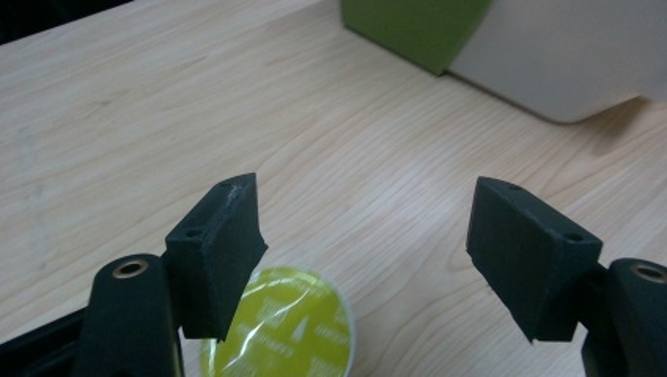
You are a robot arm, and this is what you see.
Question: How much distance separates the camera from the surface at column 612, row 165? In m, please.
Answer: 0.190 m

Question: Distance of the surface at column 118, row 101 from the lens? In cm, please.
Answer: 28.1 cm

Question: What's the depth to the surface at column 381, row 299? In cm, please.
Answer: 15.7 cm

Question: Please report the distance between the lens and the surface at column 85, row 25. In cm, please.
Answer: 38.2 cm

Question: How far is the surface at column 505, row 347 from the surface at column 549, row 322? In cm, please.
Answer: 7.9 cm

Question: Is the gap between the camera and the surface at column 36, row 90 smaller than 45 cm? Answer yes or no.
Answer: yes

